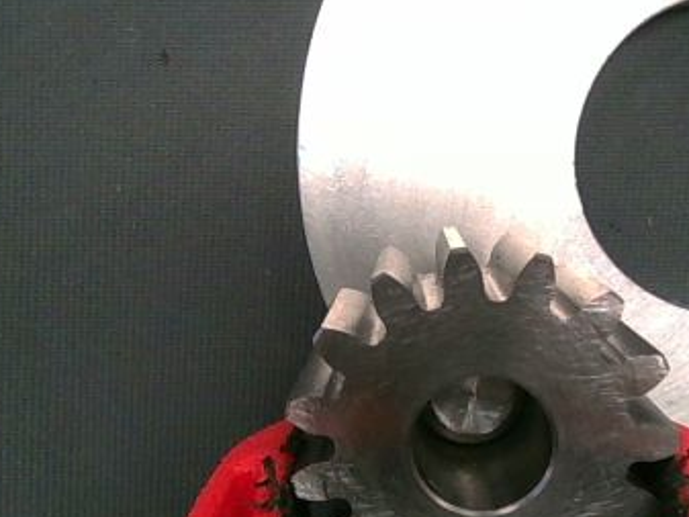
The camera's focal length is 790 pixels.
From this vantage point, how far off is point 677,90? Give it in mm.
122 mm.
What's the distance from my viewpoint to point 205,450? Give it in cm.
Point 205,450 sits about 13.4 cm away.
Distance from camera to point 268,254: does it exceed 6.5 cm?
yep
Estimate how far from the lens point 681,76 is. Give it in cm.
It's roughly 12.2 cm from the lens.
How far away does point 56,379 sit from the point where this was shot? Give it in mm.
Close to 134 mm.
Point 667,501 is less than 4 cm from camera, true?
nope
